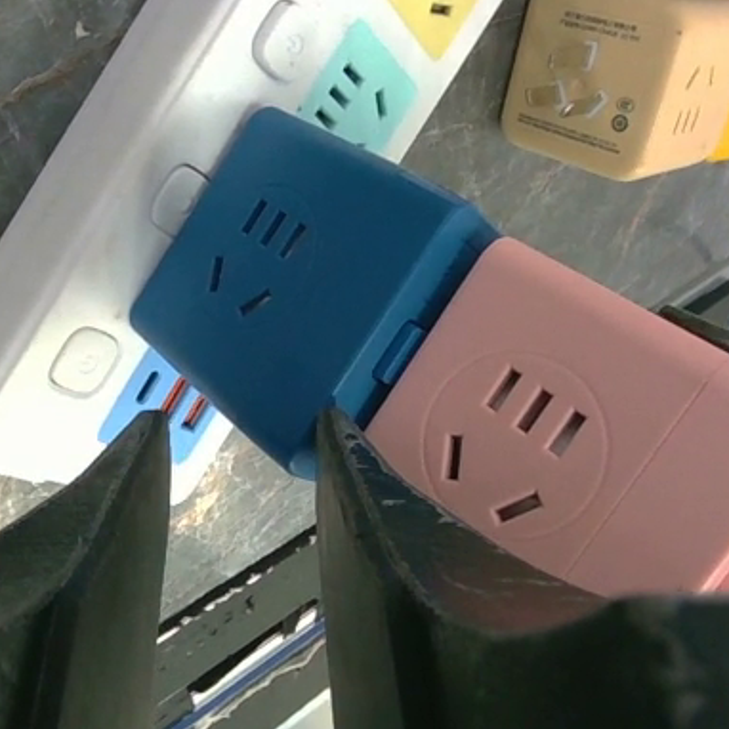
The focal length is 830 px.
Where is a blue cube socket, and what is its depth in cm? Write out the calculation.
Pixel: (294, 270)
Endpoints: (211, 403), (384, 161)
Size in the image = sqrt((384 - 211)**2 + (403 - 161)**2) = 297 px
Real size ~ 5.7 cm
Depth = focal length * real size / size in the image = 830 * 5.7 / 297 = 15.9 cm
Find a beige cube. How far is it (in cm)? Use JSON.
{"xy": [609, 79], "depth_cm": 26.2}
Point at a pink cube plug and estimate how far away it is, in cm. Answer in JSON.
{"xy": [571, 432], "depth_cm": 13.0}
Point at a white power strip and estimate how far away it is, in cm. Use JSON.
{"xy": [189, 107], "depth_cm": 17.4}
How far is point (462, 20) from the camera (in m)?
0.21
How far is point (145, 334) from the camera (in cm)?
18.2
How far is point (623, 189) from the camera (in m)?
0.39
